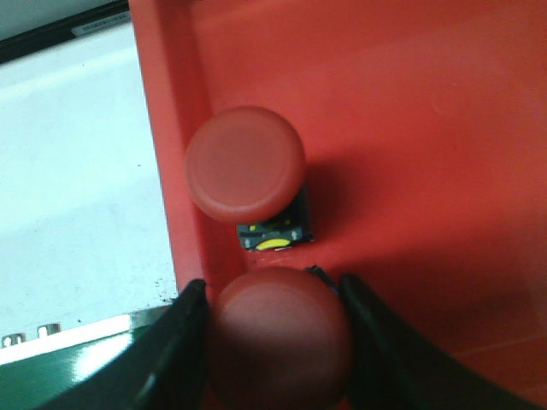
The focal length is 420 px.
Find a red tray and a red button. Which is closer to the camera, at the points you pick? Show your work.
Red tray: pixel (414, 102), depth ≈ 20.6 cm
Red button: pixel (245, 160), depth ≈ 12.9 cm
Depths: 12.9 < 20.6
Closer to the camera: red button
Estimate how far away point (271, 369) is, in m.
0.09
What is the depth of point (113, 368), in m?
0.07
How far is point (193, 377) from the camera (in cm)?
9.2
